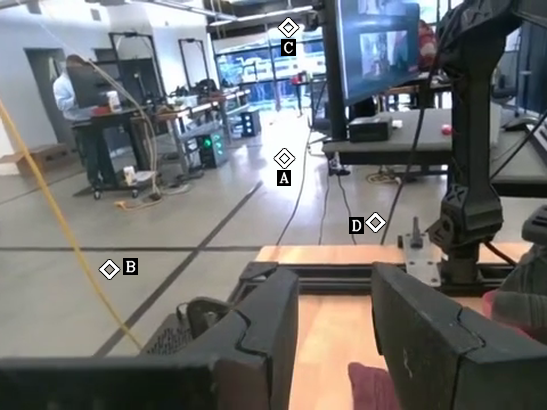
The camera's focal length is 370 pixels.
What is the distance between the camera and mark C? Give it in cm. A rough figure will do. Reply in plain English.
Maybe 545 centimetres.
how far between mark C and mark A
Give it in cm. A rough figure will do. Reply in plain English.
My estimate is 202 centimetres.
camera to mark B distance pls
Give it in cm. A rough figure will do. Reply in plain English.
About 283 centimetres.
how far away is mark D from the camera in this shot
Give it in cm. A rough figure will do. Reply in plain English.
Looks like 280 centimetres.
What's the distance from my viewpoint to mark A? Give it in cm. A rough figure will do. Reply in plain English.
About 507 centimetres.
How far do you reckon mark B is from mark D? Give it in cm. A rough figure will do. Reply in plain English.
About 204 centimetres, straight-line.
